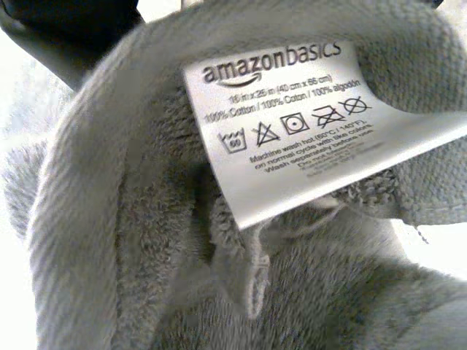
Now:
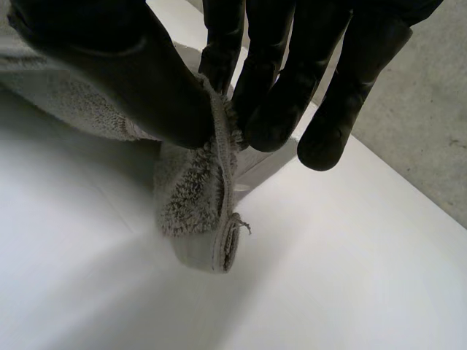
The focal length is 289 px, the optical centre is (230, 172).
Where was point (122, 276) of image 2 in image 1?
out of view
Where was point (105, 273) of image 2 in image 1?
out of view
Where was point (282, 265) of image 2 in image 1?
out of view
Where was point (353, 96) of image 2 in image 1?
out of view
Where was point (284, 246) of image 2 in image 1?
out of view
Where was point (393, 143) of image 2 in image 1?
out of view
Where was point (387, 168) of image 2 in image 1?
out of view
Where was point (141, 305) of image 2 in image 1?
out of view
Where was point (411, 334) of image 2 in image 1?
out of view
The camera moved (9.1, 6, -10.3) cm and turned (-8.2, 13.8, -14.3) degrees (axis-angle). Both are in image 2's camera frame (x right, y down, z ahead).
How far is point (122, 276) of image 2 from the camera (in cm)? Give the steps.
Match in image 1: out of view, so can't triangulate
Depth by eye ≈ 18.3 cm
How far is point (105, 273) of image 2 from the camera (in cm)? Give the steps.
Match in image 1: out of view, so can't triangulate
Depth by eye ≈ 17.9 cm
